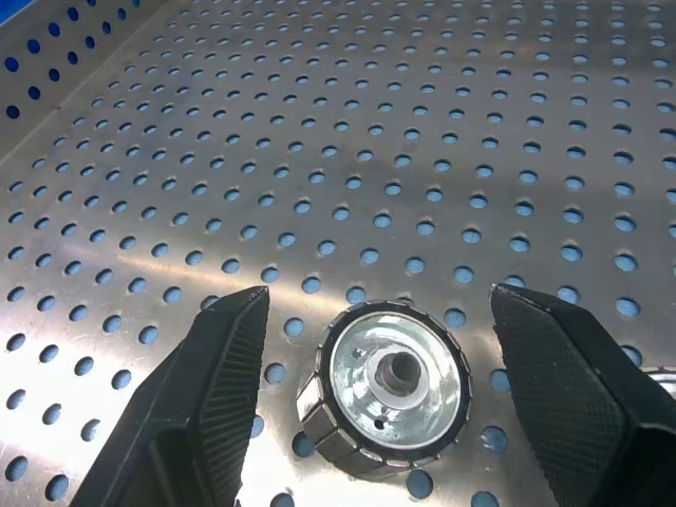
Operator: What distance is the spot at (628, 121) from the camera at? Round it. Spell it out.
Robot: seventeen centimetres
Operator: Between the spot at (372, 190) and the spot at (346, 475), what's closest to the camera?
Robot: the spot at (346, 475)
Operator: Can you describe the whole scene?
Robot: A shiny metal sheet covered in rows of round holes fills most of the view, with a bent-up side at the upper left. Near the bottom, a round silver part with a dark ridged rim and a hub in its middle sits between two black gripper fingers. Part of another metallic object shows at the right edge.
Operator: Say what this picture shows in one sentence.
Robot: Two black gripper fingers are positioned on either side of a round metal part with a dark ridged rim, which sits on a metal sheet full of holes.
Operator: nearer the camera? the spot at (381, 104) or the point at pixel (388, 382)
Robot: the point at pixel (388, 382)
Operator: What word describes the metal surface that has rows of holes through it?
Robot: Perforated
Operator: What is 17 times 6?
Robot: It is 102.
